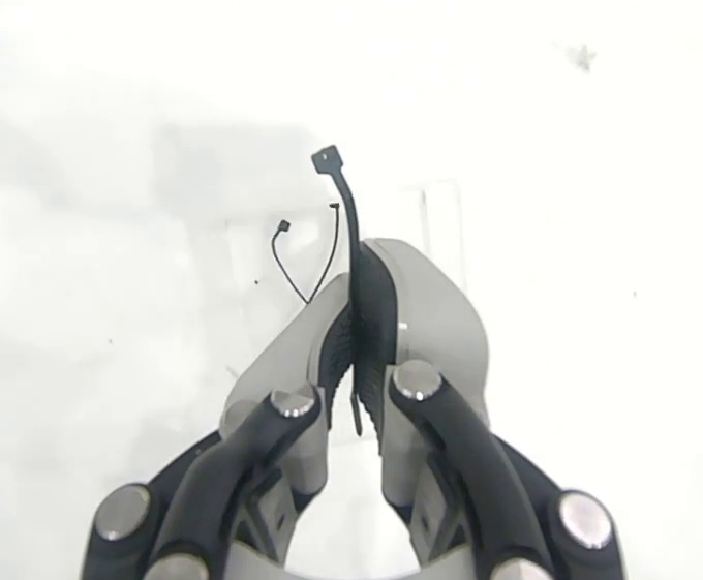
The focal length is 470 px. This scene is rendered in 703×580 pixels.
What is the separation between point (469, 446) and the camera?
2.96 inches

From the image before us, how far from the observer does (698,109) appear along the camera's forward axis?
0.191 meters

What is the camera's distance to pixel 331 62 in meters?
0.178

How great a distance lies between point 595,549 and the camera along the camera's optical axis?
2.72 inches

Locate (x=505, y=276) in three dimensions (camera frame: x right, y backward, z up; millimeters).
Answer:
(68, -204, 7)

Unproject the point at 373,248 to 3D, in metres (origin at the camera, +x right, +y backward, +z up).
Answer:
(0.005, -0.108, 0.010)

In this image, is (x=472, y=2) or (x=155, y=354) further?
(x=155, y=354)

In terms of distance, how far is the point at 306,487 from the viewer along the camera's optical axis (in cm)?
8.7

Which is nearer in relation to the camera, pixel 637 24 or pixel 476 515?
pixel 476 515

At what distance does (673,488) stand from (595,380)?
76 mm

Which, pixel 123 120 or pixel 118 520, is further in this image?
pixel 123 120

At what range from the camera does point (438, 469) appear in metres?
0.078

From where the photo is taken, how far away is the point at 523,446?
225 mm

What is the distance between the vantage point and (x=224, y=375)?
8.13 inches

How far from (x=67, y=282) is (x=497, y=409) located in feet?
0.651

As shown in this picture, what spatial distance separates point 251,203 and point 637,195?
16.7 cm

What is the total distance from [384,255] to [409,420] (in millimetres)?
40

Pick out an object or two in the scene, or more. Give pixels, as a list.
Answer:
- black zip tie (349, 215)
